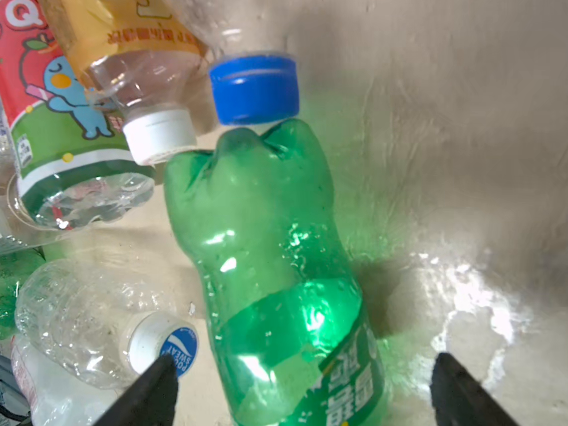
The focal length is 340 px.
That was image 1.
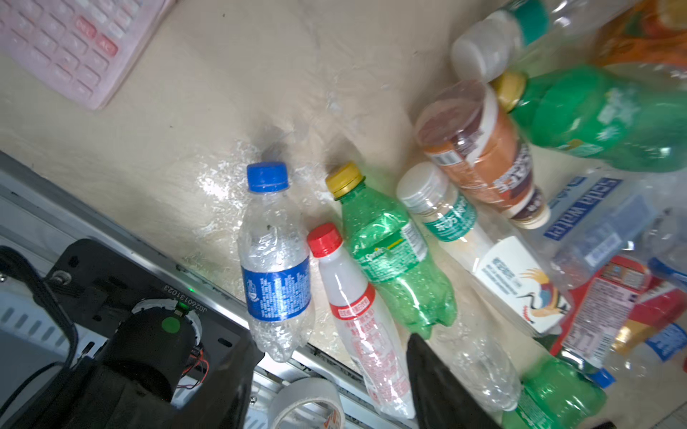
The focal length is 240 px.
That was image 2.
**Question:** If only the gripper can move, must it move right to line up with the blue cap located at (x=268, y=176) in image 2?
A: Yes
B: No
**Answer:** B: No

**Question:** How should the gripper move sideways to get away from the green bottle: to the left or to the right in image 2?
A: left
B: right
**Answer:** A: left

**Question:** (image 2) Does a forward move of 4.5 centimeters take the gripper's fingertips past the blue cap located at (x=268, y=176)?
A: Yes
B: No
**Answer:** B: No

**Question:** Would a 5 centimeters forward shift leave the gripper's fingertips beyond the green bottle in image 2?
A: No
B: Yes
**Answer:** A: No

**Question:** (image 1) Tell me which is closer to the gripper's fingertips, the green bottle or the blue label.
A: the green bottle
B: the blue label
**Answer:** A: the green bottle

